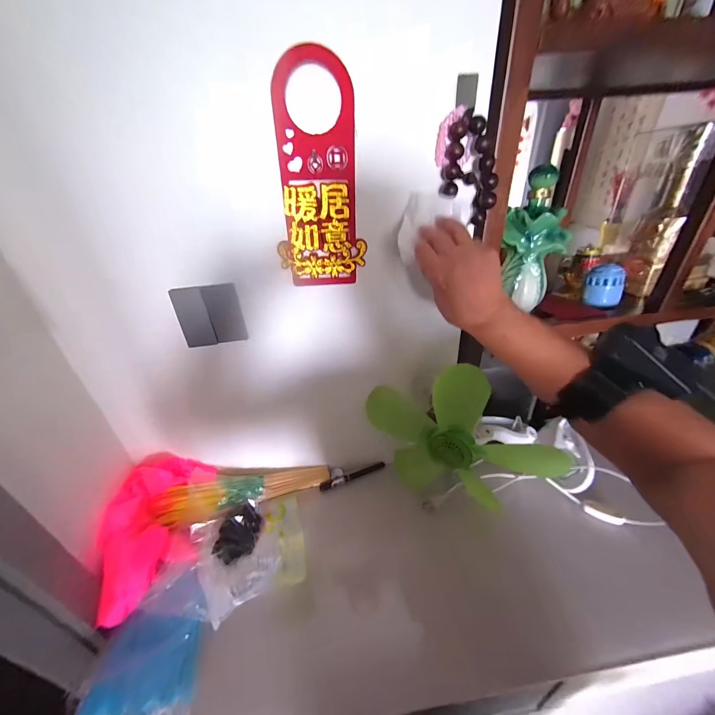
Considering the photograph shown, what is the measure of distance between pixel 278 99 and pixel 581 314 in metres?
0.614

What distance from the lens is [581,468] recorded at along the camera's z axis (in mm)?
530

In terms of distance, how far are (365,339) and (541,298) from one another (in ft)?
1.107

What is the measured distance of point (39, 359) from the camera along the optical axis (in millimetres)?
404

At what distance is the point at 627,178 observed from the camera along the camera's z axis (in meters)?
0.640

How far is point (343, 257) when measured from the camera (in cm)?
41.7

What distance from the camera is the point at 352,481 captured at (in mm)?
646

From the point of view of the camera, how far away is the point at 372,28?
0.509m

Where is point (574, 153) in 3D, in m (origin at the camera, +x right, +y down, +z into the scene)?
(0.484, -0.455, 0.686)

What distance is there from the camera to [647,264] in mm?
634

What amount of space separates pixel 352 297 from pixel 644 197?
643mm

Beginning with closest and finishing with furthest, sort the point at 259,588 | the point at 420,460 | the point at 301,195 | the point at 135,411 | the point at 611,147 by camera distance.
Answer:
the point at 301,195 < the point at 259,588 < the point at 135,411 < the point at 420,460 < the point at 611,147

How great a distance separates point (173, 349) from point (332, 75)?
0.398 m

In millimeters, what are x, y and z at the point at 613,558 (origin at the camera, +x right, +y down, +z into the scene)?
(444, 348, 532)

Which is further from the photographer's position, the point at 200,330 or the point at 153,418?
the point at 153,418

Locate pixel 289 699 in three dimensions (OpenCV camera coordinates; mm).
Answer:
(-106, 530, 476)

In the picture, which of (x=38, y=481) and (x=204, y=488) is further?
(x=204, y=488)

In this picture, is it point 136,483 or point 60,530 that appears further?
point 136,483

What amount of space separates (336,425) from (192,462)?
27.9 centimetres

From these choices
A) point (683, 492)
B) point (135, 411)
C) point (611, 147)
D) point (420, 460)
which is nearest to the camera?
point (683, 492)

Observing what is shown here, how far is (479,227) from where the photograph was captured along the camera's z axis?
0.433 meters

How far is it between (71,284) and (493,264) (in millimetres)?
527

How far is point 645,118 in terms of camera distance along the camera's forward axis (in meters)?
0.578
